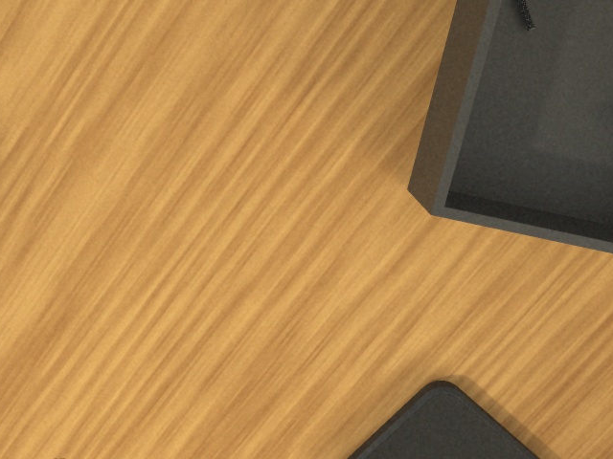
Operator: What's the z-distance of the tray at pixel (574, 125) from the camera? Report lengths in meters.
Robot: ~0.213 meters
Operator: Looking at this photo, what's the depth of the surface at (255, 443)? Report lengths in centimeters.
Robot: ~24.8 centimeters
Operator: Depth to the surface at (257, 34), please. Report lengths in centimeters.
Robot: ~20.8 centimeters
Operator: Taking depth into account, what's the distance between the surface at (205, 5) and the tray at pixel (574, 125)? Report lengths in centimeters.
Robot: ~13.6 centimeters
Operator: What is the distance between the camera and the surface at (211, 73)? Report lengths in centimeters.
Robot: ~21.1 centimeters
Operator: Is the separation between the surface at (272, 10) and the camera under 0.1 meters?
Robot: no
